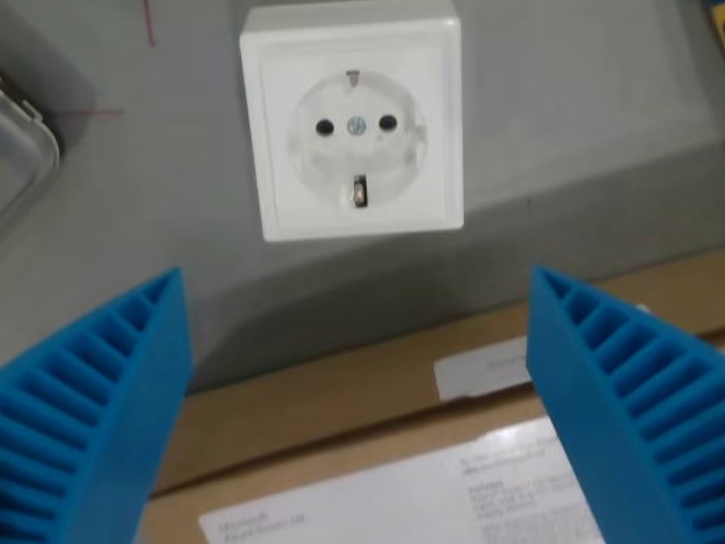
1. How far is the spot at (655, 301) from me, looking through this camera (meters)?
0.291 meters
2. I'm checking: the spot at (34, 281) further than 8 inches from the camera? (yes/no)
yes
